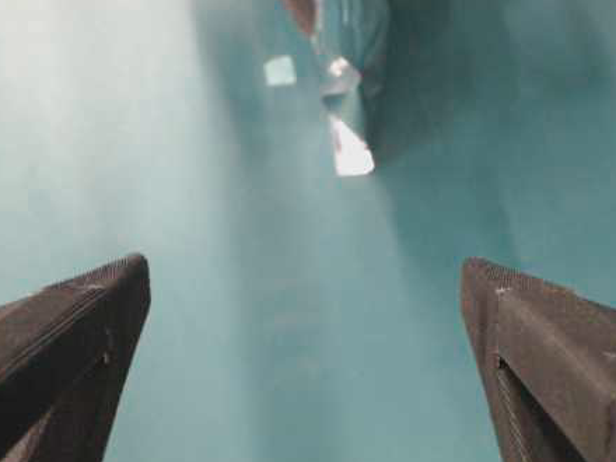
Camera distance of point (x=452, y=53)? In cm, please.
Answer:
Roughly 39 cm from the viewpoint.
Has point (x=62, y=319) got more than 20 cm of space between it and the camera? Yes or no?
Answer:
No.
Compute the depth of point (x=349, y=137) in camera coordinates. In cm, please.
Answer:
39 cm, roughly.
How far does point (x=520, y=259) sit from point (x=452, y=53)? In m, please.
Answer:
~0.09 m
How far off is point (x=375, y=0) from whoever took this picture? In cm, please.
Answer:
The depth is 28 cm.
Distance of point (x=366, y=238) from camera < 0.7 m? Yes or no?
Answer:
Yes.
